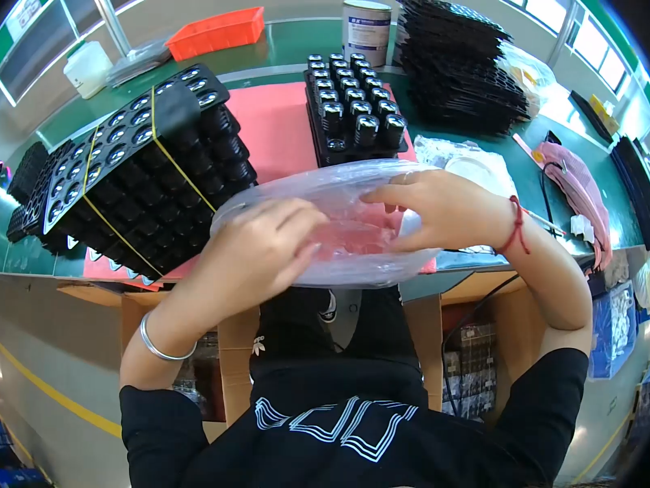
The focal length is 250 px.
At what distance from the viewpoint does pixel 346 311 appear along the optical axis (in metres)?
1.065

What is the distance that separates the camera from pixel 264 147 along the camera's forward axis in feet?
1.090

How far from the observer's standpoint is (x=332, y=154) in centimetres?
26.0

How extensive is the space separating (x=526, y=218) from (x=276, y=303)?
1.733 ft

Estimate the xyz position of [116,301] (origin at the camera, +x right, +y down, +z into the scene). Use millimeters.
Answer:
(-723, 197, 632)

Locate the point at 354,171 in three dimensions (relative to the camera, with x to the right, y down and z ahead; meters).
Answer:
(0.028, -0.067, 0.226)

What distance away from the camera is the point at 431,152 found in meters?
0.356

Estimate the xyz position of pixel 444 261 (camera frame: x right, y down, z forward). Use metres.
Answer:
(0.151, 0.021, 0.290)

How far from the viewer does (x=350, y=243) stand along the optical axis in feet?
0.922

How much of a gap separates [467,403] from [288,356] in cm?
80.1

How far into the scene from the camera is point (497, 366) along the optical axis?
0.792 m

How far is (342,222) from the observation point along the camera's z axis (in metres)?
0.280

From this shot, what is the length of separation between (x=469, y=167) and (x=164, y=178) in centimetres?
39.4

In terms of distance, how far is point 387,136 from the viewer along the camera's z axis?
0.251 metres

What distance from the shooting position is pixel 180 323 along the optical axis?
0.575 feet
